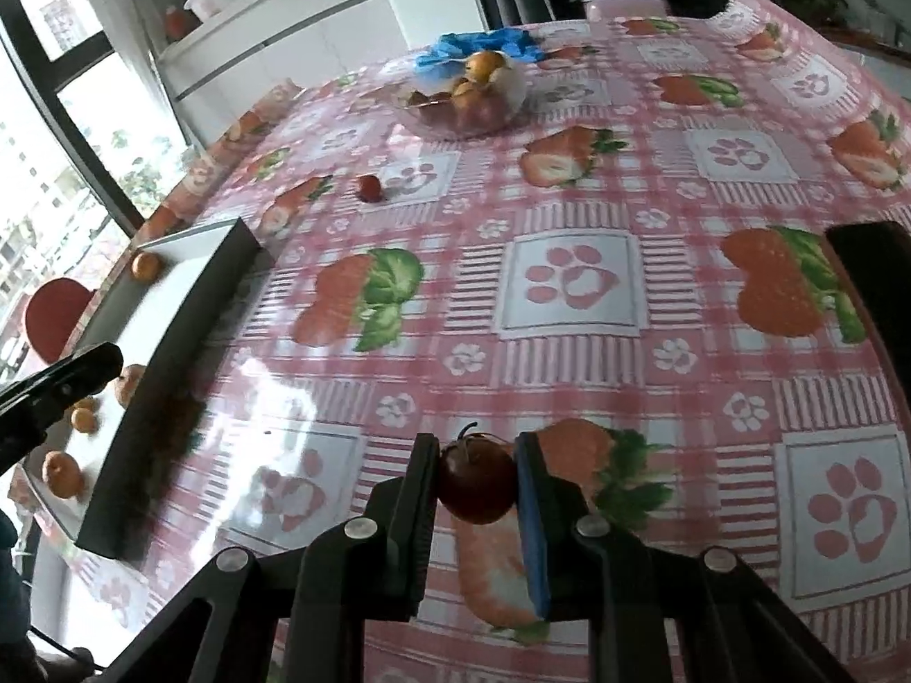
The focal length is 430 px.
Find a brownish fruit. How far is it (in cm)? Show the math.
Location: (478, 478)
Endpoints: (446, 447), (508, 510)
Span in the image = √((508 − 446)² + (510 − 447)²) = 88 px
Physical span ≈ 2.3 cm
Distance = focal length × physical span / span in the image = 430 × 2.3 / 88 = 11.2 cm
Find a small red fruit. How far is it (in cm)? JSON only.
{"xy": [370, 193], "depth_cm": 30.8}
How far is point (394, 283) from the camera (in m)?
0.252
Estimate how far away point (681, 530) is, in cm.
13.2
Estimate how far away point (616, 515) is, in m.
0.143
